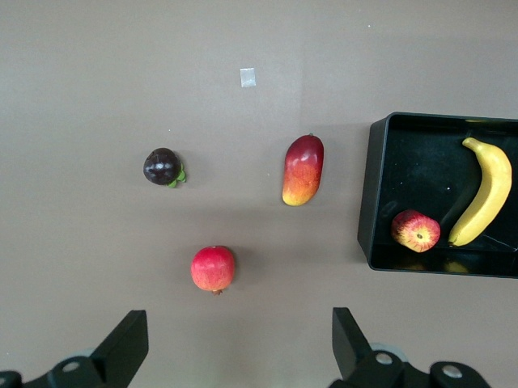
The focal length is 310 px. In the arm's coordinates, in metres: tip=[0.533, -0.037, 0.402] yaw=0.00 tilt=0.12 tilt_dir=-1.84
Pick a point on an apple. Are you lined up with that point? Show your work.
Apple: pixel (416, 230)
Spot straight below the gripper: (262, 186)
Error right in the image ≈ 0.252 m
Error up in the image ≈ -0.067 m
Image right, in the arm's axes = (cos(yaw), sin(yaw)) = (cos(0.00), sin(0.00)) = (1.000, 0.000)
Image up, in the arm's axes = (-sin(yaw), cos(yaw)) = (0.000, 1.000)
Move = error right · image right + error up · image up = 0.252 · (1.000, 0.000) + (-0.067) · (0.000, 1.000) = (0.252, -0.067) m
New position = tip + move = (0.533, -0.037) + (0.252, -0.067) = (0.785, -0.104) m
Length of the move = √(0.252² + (-0.067)²) = 0.261 m
Lined up (within 0.02 m)? 0.261 ≥ 0.02, so no
